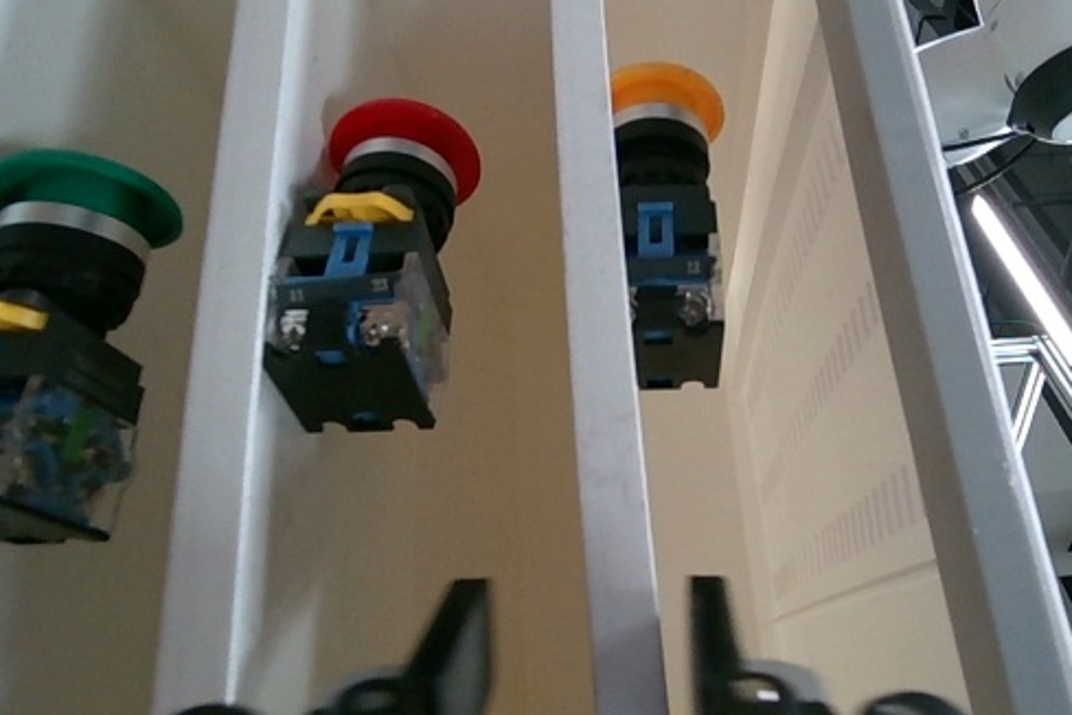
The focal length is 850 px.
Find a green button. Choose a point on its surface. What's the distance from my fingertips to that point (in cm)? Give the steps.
Where the fingertips would meet: at (591, 624), depth ≈ 16.4 cm
Green button: at (36, 338), depth ≈ 16.4 cm
Ahead = object depth - fingertip depth = 16.4 - 16.4 = 0.0 cm
Right of the fingertips ≈ -10.8 cm
Down from the fingertips ≈ -5.5 cm
Distance = sqrt(ahead^2 + right^2 + down^2) = sqrt(0.0^2 + (-10.8)^2 + (-5.5)^2) = 12.1 cm
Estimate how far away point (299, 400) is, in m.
0.180
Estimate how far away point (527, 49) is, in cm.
27.3
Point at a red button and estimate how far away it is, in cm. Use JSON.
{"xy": [386, 284], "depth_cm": 17.5}
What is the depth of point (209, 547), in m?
0.140
